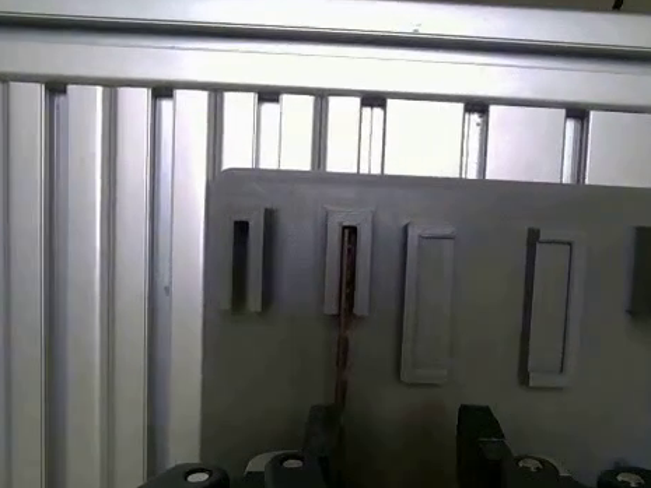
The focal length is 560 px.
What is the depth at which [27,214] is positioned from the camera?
0.215m

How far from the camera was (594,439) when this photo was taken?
0.670ft

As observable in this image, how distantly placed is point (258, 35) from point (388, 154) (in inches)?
2.61

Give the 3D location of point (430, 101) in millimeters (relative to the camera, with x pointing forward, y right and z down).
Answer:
(212, 40, -54)

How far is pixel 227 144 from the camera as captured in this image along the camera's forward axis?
0.698 ft

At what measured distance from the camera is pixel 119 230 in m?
0.214

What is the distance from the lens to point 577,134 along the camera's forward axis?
212mm

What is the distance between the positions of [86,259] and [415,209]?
126 millimetres

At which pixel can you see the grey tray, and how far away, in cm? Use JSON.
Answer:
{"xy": [466, 213], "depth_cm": 20.2}

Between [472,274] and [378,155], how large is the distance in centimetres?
5.7

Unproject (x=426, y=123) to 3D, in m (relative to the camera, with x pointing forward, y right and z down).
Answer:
(0.210, 0.038, -0.045)

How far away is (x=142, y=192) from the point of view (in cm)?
21.4

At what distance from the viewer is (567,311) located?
196 millimetres

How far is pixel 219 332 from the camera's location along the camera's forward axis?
0.683 ft
